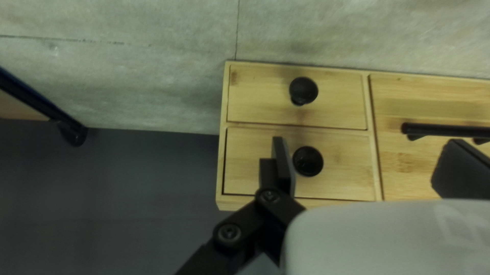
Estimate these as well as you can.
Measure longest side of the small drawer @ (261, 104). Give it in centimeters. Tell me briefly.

15 cm, roughly.

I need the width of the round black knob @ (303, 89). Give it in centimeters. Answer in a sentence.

I'd put it at 3 cm.

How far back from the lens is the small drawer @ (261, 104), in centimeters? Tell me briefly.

Looks like 29 cm.

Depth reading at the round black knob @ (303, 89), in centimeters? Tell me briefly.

28 cm.

